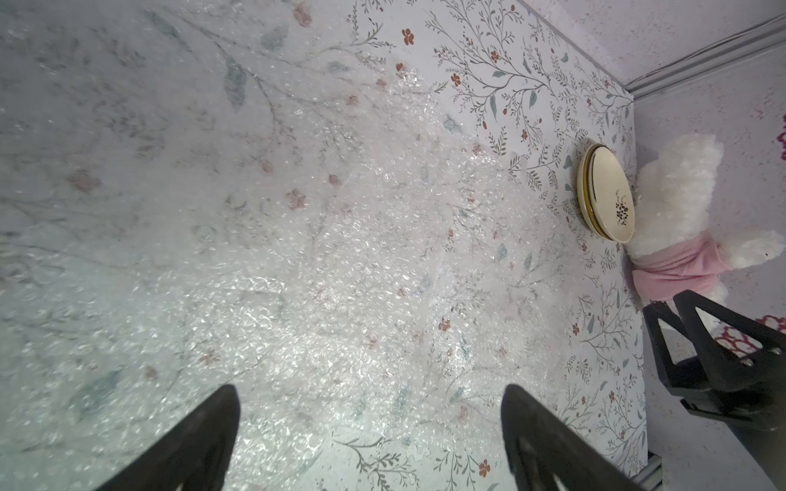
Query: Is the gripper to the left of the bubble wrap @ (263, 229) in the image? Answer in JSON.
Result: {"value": false}
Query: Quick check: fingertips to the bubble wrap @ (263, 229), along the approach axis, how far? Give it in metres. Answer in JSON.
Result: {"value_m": 0.127}
